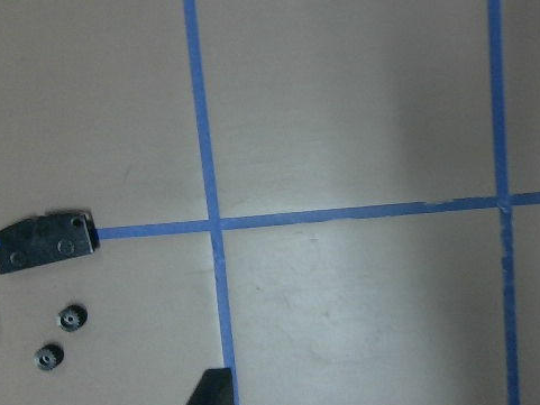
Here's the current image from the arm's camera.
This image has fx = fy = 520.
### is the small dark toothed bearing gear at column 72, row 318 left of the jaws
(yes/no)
yes

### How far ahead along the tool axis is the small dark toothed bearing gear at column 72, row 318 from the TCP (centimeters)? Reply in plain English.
About 28.5 centimetres along the axis.

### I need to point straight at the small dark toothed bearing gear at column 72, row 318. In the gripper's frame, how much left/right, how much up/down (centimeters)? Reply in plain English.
Go 25.6 centimetres to the left and 8.7 centimetres down.

